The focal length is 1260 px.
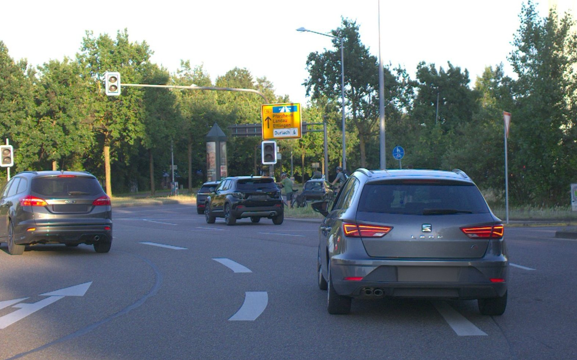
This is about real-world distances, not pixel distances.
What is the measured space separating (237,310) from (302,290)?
6.78ft

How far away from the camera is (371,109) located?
7834cm

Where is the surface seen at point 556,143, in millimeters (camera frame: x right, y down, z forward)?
(9756, -1347, 46197)

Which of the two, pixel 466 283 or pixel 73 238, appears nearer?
pixel 466 283

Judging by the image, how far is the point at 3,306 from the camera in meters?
13.2

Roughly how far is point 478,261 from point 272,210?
90.1 feet

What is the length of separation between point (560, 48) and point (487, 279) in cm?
3631

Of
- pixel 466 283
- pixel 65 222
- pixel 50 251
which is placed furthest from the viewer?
pixel 50 251

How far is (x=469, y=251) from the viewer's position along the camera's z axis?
36.4 ft

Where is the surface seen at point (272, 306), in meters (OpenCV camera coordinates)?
(-0.17, 1.32, 13.29)

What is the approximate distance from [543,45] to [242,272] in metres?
32.2

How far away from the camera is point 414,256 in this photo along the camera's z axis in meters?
11.1

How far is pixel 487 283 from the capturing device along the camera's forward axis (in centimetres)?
1104

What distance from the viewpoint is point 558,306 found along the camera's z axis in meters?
13.3

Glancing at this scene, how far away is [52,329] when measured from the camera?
447 inches

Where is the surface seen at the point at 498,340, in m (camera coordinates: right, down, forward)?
(1.76, 1.34, 10.62)

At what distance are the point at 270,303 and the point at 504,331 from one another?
309 centimetres

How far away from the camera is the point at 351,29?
253 ft

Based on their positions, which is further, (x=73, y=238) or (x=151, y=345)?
(x=73, y=238)

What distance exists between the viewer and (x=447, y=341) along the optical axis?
35.0 ft

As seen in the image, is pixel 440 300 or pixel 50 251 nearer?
pixel 440 300

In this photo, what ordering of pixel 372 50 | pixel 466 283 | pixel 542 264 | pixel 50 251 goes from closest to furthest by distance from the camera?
pixel 466 283, pixel 542 264, pixel 50 251, pixel 372 50

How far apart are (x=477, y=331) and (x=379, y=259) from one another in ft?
3.57
